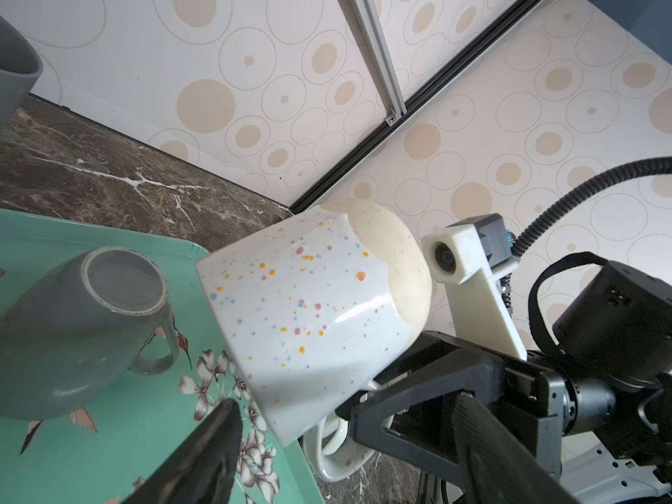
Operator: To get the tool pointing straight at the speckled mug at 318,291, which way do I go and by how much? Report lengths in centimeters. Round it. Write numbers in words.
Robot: left: one centimetre, then up: three centimetres
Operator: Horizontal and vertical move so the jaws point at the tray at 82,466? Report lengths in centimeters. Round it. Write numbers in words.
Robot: left: eighteen centimetres, then down: twelve centimetres
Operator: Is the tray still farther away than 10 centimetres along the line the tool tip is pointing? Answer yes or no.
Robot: no
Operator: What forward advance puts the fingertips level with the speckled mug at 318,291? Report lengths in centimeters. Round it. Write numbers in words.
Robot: three centimetres
